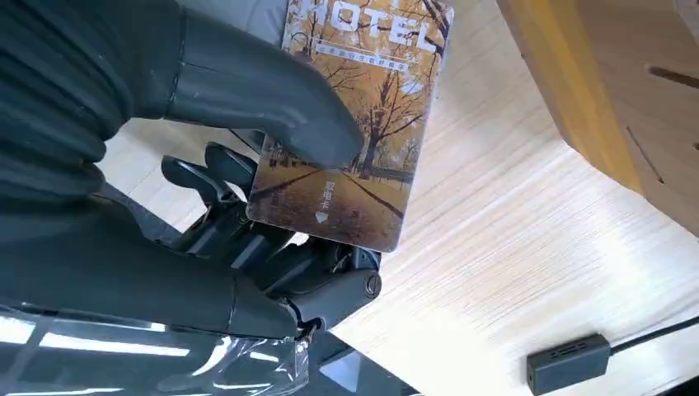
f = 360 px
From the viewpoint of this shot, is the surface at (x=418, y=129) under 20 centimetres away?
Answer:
yep
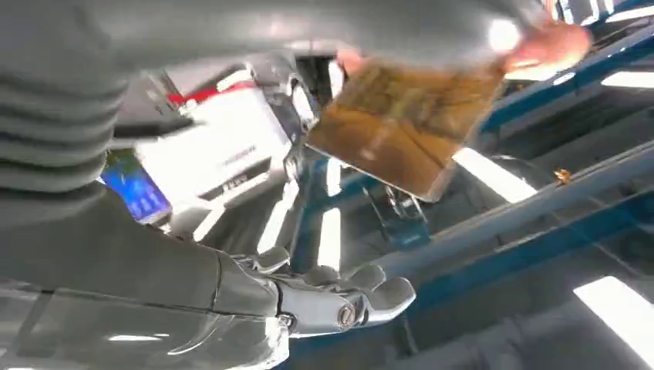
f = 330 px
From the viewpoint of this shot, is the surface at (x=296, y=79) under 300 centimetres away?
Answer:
yep
